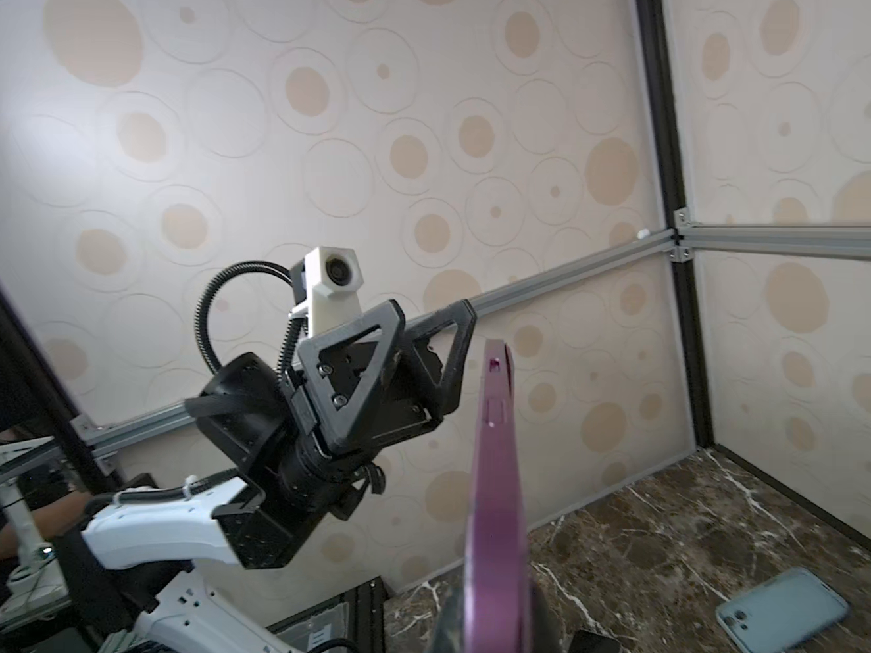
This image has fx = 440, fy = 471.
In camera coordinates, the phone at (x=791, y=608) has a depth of 0.582m.
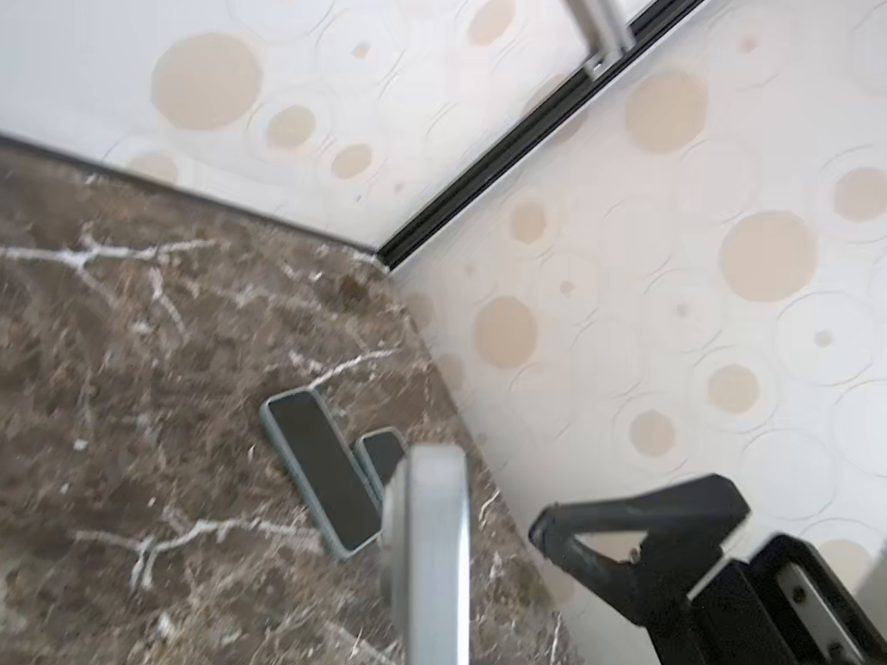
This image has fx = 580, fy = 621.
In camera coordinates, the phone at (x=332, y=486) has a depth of 0.531m.
